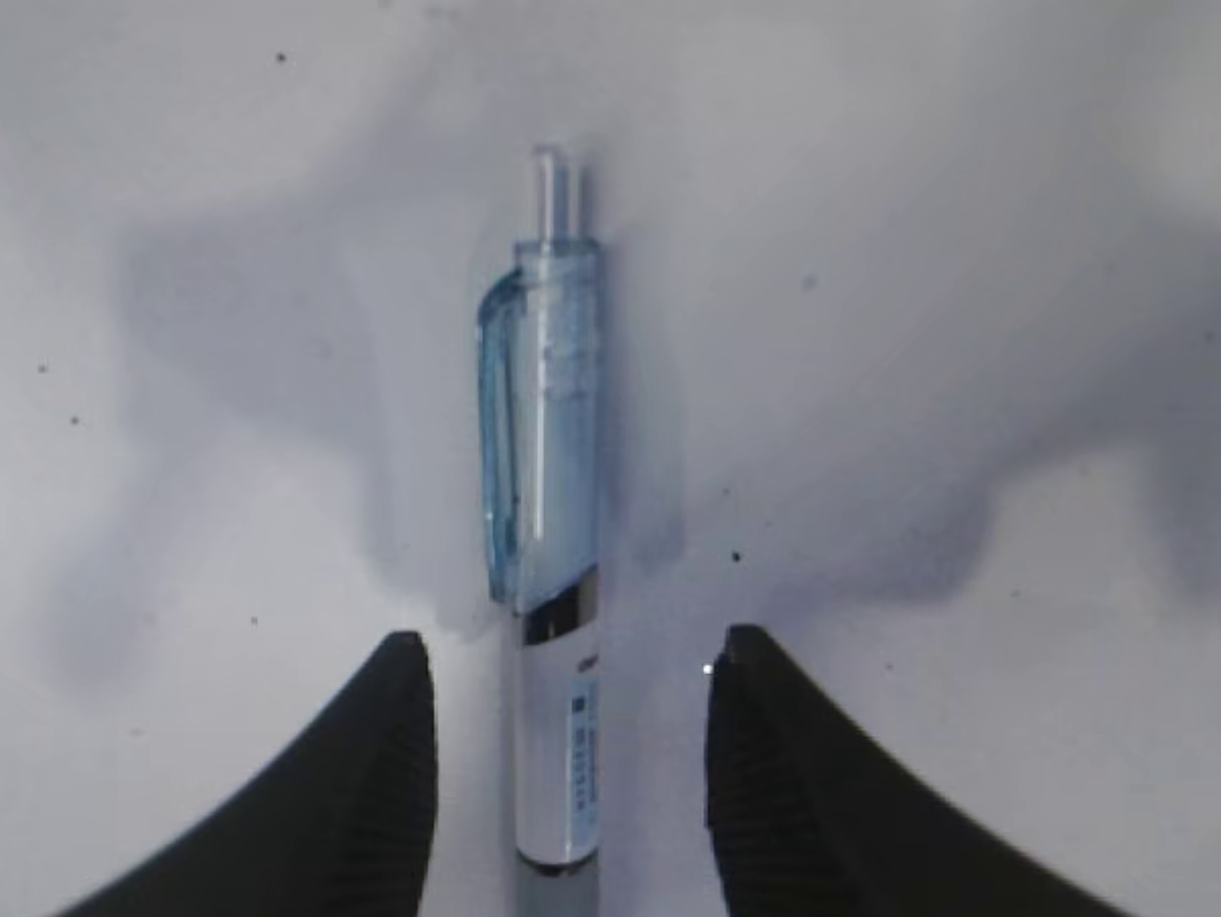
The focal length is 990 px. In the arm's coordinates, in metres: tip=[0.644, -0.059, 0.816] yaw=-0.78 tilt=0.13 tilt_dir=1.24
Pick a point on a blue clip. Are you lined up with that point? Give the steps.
Blue clip: at (495, 447)
Spot straight below the gripper: (569, 623)
Gap right in the image ≈ -0.010 m
Gap up in the image ≈ 0.023 m
Image right, in the arm's axes = (cos(yaw), sin(yaw)) = (cos(-0.78), sin(-0.78)) = (0.711, -0.703)
Image up, in the arm's axes = (-sin(yaw), cos(yaw)) = (0.703, 0.711)
Move = gap right * image right + gap up * image up = -0.010 * (0.711, -0.703) + 0.023 * (0.703, 0.711) = (0.009, 0.023) m
New position = tip + move = (0.644, -0.059) + (0.009, 0.023) = (0.653, -0.036) m
Length of the move = sqrt(0.009^2 + 0.023^2) = 0.025 m
Lined up (within 0.02 m)? 0.025 >= 0.02, so no
